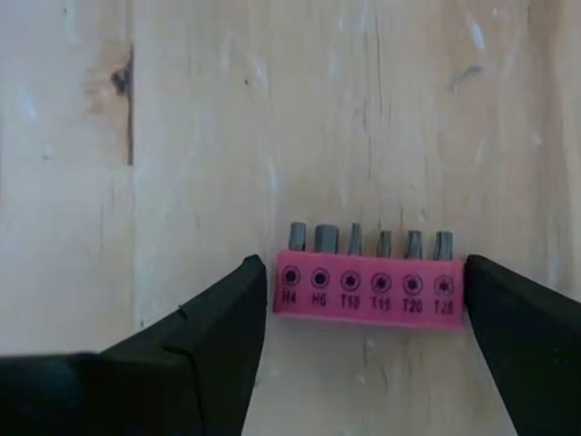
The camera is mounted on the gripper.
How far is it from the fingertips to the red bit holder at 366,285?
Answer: 7 millimetres
